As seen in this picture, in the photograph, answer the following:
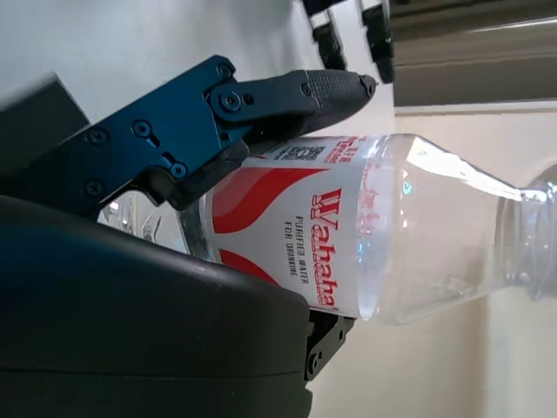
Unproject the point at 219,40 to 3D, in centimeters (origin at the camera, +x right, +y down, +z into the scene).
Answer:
(-5.3, -13.7, 27.5)

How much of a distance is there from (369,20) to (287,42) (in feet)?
0.297

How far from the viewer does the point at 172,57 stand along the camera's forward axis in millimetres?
236

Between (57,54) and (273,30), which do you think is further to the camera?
(273,30)

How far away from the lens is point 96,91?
0.628 feet

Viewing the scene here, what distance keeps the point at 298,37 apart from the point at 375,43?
0.286 feet

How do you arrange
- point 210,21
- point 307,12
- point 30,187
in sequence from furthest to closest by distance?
point 307,12 > point 210,21 > point 30,187

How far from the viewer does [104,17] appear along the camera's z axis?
0.191m

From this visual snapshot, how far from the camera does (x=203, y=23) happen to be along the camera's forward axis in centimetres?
25.7

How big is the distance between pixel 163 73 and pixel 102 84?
47 millimetres

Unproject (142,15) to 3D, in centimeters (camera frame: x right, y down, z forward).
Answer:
(-9.0, -12.2, 21.2)

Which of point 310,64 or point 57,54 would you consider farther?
point 310,64

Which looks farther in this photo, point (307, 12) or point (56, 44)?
point (307, 12)

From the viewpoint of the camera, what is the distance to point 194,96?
0.262 ft

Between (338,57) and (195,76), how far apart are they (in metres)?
0.363

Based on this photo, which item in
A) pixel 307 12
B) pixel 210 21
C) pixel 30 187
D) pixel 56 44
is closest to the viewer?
pixel 30 187

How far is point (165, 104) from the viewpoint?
0.077m

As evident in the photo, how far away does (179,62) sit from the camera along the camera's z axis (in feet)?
0.792

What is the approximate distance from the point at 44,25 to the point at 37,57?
0.65 inches

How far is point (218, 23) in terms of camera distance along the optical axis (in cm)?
27.1

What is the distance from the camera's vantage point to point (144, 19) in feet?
0.698

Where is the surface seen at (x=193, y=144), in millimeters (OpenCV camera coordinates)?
(-21, -15, 78)
